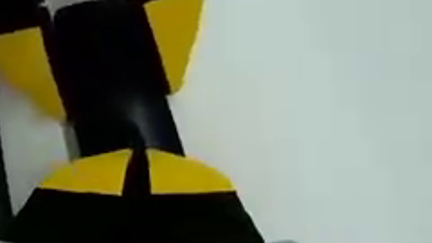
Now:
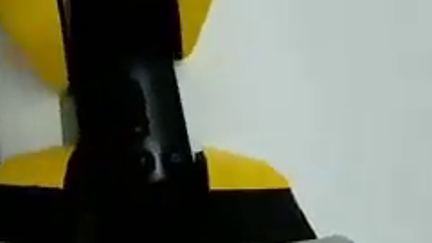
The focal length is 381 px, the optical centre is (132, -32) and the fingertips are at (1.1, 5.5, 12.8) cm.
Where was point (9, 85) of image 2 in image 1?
[16, 116]
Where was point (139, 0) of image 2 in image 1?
[123, 42]
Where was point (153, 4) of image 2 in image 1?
[136, 46]
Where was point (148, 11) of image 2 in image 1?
[132, 53]
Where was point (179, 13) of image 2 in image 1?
[160, 55]
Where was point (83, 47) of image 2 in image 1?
[75, 81]
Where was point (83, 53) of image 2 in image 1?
[76, 86]
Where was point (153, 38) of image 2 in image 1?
[140, 76]
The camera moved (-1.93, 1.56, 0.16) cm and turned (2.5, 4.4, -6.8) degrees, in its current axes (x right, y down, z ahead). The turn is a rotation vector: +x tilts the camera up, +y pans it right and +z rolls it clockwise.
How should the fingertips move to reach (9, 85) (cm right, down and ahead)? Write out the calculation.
Same point in image 1: (16, 116)
Lens distortion: too large to triangulate
Estimated depth ≈ 13.6 cm
Right of the camera ≈ -4.7 cm
Down from the camera ≈ 4.5 cm
From the fingertips = (right, down, depth) - fingertips = (-4.7, 4.5, 13.6) - (1.1, 5.5, 12.8) = (-5.8, -1.0, 0.8) cm
Between the fingers? no
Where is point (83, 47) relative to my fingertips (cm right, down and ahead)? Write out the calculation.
Same point in image 1: (75, 81)
Lens distortion: small
Corrected for the turn = (75, 81) rotated by (-2.5, -4.4, 6.8) degrees = (29, 92)
Disparity in x = 29 - 83 = -54 px
Pixels from centre = 29 - 132 = -103 px
Depth = (focal length * move right - pixels from centre * move ahead) / disparity = (381 * (-1.93) - (-103) * 0.16) / (-54) = (-735.33 - (-16.48)) / (-54) = -718.85 / (-54) = 13.3 cm
Right of the camera = (x - centre x) * depth / focal length = (83 - 132) * 13.3 / 381 = -1.7 cm
Down from the camera = (y - centre y) * depth / focal length = (47 - (-32)) * 13.3 / 381 = 2.8 cm
From the fingertips = (right, down, depth) - fingertips = (-1.7, 2.8, 13.3) - (1.1, 5.5, 12.8) = (-2.8, -2.7, 0.5) cm
Between the fingers? no
